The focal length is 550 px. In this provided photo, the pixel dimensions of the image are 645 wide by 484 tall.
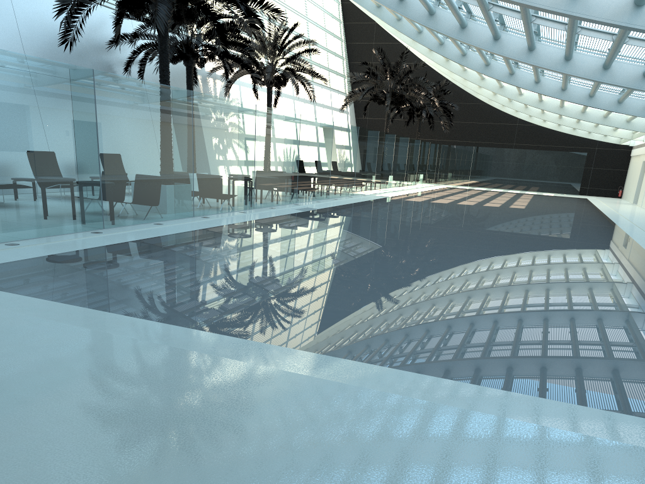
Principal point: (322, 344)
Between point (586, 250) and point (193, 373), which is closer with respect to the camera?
point (193, 373)

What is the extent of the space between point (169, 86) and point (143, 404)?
9557 mm

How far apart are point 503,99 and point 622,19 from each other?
24.7 m

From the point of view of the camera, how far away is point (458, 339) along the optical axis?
524 centimetres

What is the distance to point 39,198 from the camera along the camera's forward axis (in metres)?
8.64

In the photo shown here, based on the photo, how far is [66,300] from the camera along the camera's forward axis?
5.67 metres

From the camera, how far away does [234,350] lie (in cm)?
454

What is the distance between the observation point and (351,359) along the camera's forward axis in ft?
15.0

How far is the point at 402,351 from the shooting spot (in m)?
4.82

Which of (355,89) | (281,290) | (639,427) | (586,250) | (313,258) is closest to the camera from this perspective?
(639,427)

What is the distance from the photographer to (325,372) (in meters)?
4.20

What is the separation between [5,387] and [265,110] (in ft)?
42.4

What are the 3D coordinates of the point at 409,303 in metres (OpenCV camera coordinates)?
(1.03, -0.48, 6.46)

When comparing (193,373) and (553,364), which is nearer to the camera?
(193,373)

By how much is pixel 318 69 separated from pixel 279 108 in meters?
7.22

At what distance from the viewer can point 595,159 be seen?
118ft

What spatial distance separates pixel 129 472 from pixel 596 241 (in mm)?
13535

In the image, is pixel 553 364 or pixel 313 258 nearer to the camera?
pixel 553 364

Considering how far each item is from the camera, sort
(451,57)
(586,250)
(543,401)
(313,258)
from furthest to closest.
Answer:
(451,57) → (586,250) → (313,258) → (543,401)

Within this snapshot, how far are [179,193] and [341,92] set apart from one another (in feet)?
100

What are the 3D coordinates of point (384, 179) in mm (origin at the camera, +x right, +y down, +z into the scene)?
(2974, -7902, 26320)

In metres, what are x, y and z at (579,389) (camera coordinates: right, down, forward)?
(2.00, 0.35, 4.26)

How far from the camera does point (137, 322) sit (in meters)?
5.10
